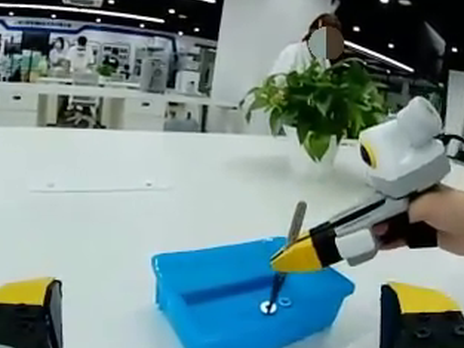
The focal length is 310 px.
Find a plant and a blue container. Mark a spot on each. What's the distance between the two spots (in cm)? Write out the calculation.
Plant: at (334, 101), depth ≈ 73.4 cm
Blue container: at (212, 290), depth ≈ 30.5 cm
Difference in the image plane ≈ 37.6 cm
Depth difference = 73.4 − 30.5 = 42.9 cm
Distance = √(difference in the image plane² + depth difference²) = √(37.6² + 42.9²) = 57.0 cm
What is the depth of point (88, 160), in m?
0.699
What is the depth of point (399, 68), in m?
4.379
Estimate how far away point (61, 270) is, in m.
0.294
